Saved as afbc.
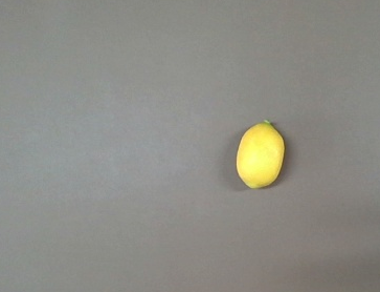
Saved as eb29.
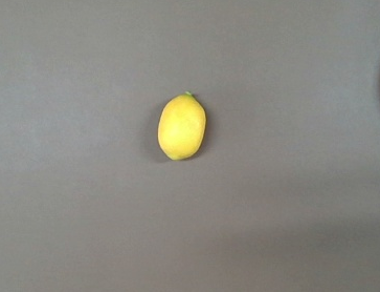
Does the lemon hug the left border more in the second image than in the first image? yes
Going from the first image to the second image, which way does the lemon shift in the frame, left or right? left
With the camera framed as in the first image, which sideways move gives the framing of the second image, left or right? right
